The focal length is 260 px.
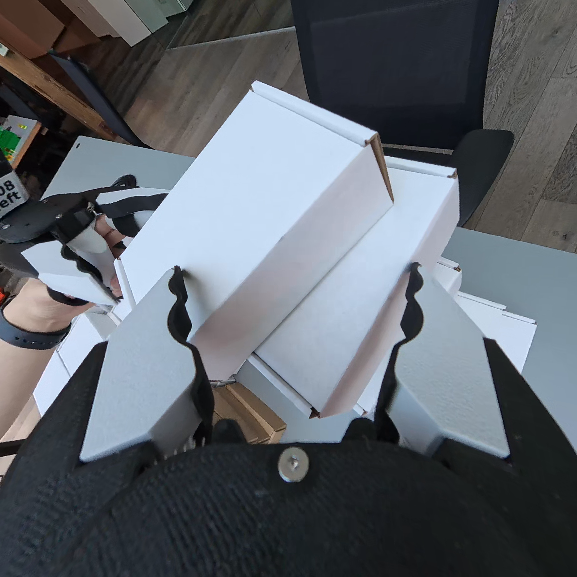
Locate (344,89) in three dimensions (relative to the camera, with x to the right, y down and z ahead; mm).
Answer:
(157, -548, 701)

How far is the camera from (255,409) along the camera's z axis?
21.43 inches

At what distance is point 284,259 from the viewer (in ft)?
0.43

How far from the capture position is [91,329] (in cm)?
58.6

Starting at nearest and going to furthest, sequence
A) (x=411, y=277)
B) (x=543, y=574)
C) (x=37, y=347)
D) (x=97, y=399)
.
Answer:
(x=543, y=574), (x=97, y=399), (x=411, y=277), (x=37, y=347)

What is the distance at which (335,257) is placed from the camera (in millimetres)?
146

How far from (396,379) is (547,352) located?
469 millimetres

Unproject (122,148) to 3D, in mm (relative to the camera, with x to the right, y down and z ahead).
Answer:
(-749, -641, 1212)

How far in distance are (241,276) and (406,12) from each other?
718mm

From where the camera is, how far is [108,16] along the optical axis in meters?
3.77

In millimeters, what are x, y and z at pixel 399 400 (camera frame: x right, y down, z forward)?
(29, 29, 68)

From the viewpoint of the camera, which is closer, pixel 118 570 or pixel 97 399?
pixel 118 570

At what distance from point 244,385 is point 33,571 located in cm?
59.9

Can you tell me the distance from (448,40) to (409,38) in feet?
0.27

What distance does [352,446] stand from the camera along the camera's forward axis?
0.05 m

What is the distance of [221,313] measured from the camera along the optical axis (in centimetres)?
13.2

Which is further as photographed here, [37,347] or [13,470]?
[37,347]

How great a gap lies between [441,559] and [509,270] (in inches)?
20.44

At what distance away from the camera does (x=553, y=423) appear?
0.193 ft

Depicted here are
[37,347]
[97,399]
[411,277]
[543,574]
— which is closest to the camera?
[543,574]

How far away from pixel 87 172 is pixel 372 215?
65.50 inches

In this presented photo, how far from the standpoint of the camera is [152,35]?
12.569 feet
